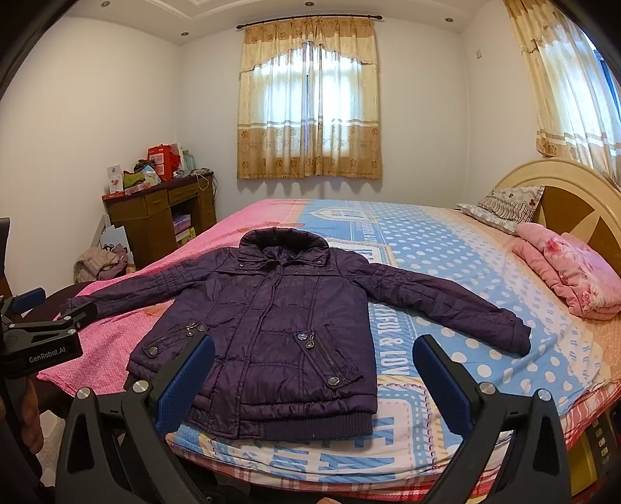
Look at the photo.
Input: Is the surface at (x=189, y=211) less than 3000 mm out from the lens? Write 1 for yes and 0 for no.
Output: 1
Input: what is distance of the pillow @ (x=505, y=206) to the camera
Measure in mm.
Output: ~1077 mm.
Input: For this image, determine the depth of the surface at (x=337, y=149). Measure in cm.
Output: ~203.7 cm.
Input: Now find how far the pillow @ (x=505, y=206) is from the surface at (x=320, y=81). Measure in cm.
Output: ~188.0 cm.
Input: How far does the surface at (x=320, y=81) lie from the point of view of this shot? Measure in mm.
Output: ~1780 mm.
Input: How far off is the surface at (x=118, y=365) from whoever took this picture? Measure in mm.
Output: ~303 mm.
